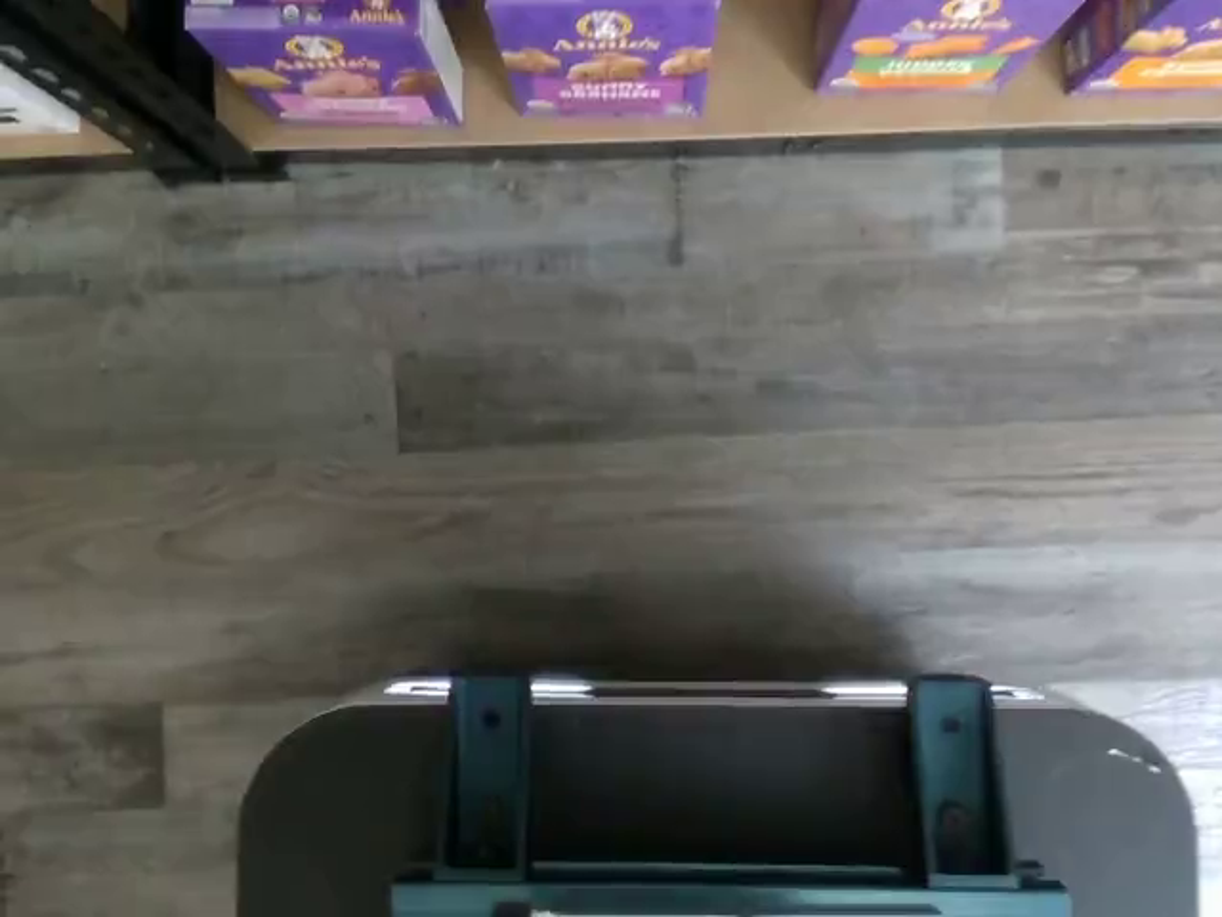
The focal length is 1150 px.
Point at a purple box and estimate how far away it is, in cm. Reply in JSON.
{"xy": [583, 58], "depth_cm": 75.7}
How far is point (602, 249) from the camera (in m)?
0.945
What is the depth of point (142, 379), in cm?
94.8
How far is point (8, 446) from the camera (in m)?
0.949
